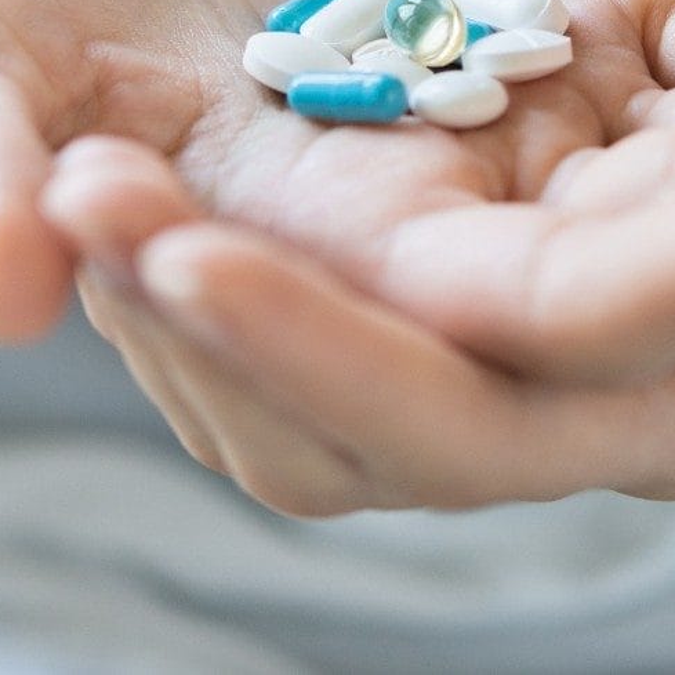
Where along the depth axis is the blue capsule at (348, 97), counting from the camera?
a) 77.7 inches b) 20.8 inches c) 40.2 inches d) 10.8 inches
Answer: d) 10.8 inches
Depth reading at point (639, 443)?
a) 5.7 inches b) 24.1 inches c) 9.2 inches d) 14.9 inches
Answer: c) 9.2 inches
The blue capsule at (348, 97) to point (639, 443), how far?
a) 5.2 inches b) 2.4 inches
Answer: b) 2.4 inches
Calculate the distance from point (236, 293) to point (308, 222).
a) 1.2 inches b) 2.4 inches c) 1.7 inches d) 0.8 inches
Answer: a) 1.2 inches
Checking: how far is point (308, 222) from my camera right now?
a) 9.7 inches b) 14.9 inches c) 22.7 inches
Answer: a) 9.7 inches
